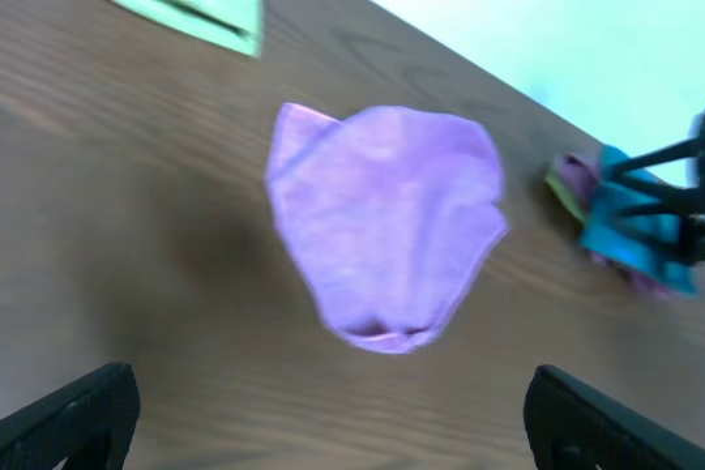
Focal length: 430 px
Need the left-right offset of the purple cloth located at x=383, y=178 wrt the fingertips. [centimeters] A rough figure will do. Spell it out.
Five centimetres right
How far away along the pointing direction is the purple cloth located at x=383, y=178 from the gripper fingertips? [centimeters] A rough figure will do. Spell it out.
Thirty-two centimetres
